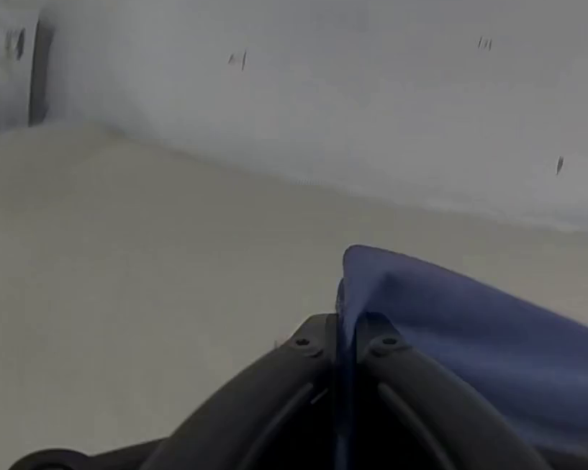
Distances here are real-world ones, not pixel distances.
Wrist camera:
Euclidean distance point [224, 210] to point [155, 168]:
22.2 cm
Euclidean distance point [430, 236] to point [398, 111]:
38.8 cm
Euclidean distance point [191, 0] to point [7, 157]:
63.9 cm
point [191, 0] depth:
97.1 cm
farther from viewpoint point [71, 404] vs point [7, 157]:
point [7, 157]
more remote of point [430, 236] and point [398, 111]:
point [398, 111]
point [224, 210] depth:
75.5 cm
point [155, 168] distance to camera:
85.6 cm
